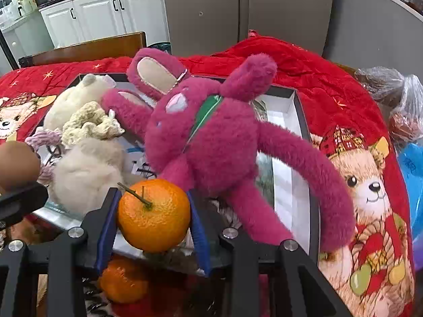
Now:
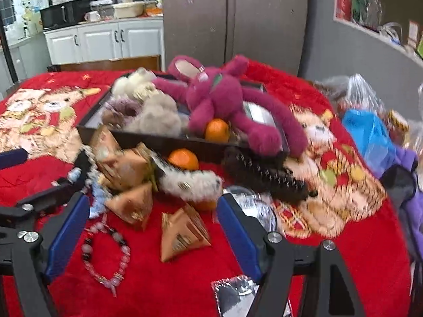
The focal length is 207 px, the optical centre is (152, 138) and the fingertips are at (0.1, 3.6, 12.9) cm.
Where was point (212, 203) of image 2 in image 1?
out of view
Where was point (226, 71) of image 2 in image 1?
[228, 90]
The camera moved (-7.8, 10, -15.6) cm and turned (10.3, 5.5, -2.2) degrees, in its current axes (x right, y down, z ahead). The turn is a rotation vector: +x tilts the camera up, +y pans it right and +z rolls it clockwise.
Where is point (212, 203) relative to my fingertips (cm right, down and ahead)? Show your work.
In image 1: out of view, so can't triangulate
Estimated depth ≈ 20.6 cm
Right of the camera ≈ 6.3 cm
Down from the camera ≈ 6.9 cm
Offset = (right, down, depth) − fingertips = (6.3, 6.9, 20.6) − (0.1, 3.6, 12.9) = (6.2, 3.3, 7.7) cm
Is that point where the fingertips would close? no
